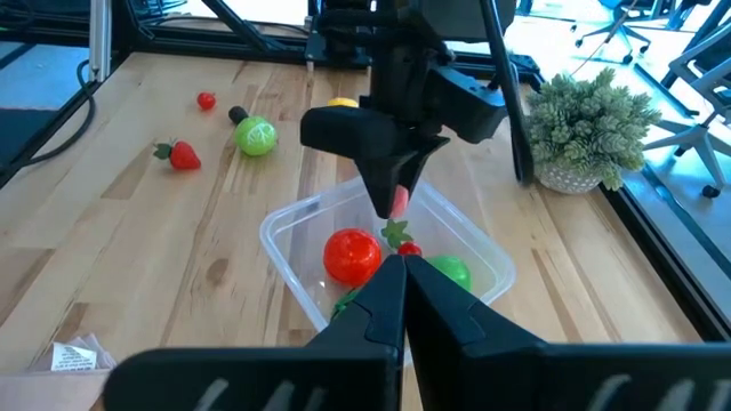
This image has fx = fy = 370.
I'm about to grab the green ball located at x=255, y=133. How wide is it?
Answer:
It measures about 0.050 metres.
